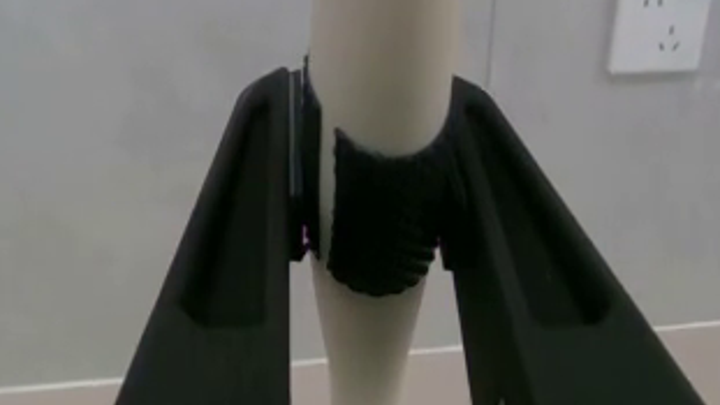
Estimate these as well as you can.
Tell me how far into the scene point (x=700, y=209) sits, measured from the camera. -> 75.6 centimetres.
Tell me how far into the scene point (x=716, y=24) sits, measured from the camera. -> 68.2 centimetres.
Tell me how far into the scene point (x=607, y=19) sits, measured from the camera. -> 65.5 centimetres.
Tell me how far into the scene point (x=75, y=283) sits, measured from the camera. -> 63.2 centimetres.
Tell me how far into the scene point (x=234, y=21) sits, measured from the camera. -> 58.1 centimetres.
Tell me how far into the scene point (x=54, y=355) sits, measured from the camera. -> 65.2 centimetres.
